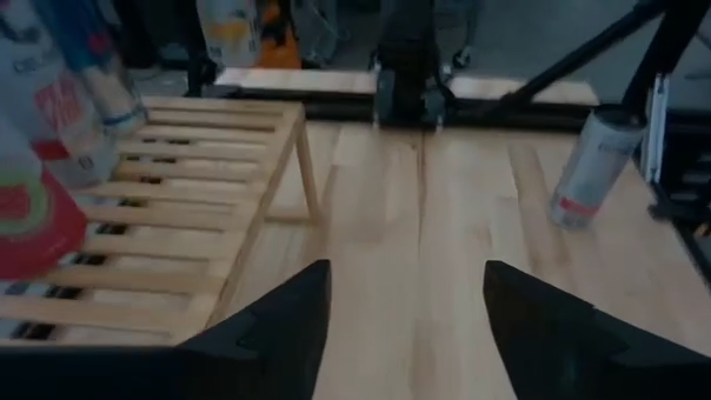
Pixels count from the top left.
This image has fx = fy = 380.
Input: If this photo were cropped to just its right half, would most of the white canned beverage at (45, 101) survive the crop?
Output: no
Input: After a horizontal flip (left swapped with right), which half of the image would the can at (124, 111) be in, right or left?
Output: right
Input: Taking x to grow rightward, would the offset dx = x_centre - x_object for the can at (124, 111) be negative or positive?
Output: positive
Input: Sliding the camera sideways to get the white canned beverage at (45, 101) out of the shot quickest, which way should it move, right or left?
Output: right
